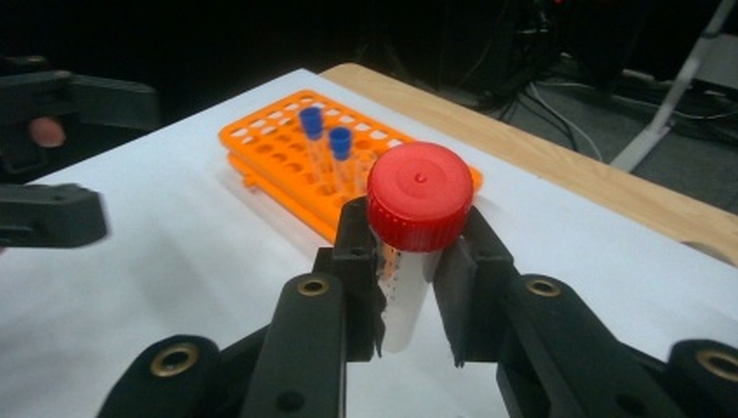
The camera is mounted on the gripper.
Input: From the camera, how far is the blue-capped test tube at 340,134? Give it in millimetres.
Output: It's about 253 mm away.
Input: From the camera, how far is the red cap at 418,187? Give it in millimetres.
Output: It's about 65 mm away.
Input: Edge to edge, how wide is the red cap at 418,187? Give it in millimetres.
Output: I'd say 18 mm.
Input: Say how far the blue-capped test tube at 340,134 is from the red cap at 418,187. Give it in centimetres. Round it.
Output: Around 20 cm, point to point.
